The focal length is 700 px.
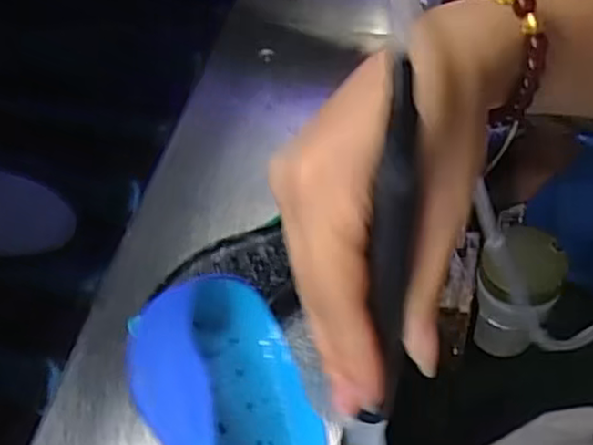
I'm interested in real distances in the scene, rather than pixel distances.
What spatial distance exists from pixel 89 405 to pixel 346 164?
1.277 feet

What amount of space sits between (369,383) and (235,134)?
0.470 metres

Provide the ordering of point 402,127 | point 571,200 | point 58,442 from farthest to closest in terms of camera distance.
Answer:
point 571,200 → point 58,442 → point 402,127

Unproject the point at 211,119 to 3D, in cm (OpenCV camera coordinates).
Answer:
(-8.0, -9.7, 67.1)

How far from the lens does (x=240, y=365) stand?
0.339 m

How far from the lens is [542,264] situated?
22.43 inches

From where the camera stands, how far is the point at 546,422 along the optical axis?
1.726 feet

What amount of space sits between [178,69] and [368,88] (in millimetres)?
622

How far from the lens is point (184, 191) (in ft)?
2.055

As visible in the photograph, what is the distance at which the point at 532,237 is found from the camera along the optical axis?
1.912 ft

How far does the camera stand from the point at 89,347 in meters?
0.551

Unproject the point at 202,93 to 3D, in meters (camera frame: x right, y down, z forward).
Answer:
(-0.091, -0.125, 0.690)

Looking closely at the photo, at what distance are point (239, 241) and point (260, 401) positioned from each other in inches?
9.67

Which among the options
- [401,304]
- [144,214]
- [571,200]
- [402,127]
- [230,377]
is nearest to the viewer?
[402,127]

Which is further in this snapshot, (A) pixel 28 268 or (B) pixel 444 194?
(A) pixel 28 268

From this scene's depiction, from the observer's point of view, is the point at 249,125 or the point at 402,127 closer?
the point at 402,127

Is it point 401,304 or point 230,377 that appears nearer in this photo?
point 401,304

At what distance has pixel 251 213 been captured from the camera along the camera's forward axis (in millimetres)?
602

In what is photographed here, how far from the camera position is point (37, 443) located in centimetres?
51.4

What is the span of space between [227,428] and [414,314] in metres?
0.113

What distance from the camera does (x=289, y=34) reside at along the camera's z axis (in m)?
0.795

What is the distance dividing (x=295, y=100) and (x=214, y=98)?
0.079 metres

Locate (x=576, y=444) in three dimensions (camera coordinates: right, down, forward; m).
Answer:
(0.198, 0.157, 0.475)
